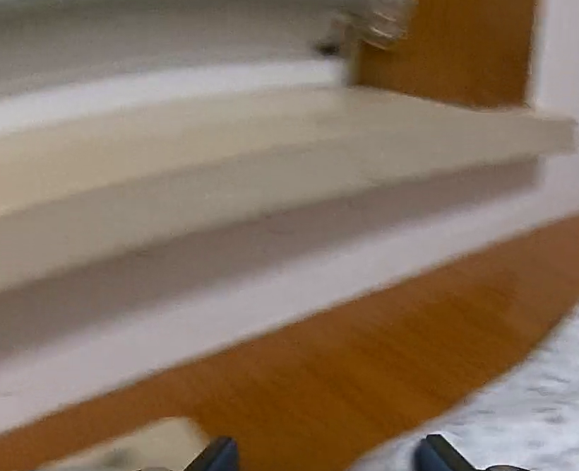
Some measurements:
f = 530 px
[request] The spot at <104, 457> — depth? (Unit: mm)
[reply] Its depth is about 192 millimeters.
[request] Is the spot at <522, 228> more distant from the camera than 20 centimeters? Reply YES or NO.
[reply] YES
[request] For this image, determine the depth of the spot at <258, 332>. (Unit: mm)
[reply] That's 280 millimeters.
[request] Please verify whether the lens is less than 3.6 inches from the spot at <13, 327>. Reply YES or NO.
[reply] NO
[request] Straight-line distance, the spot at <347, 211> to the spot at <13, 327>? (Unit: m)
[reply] ~0.190 meters
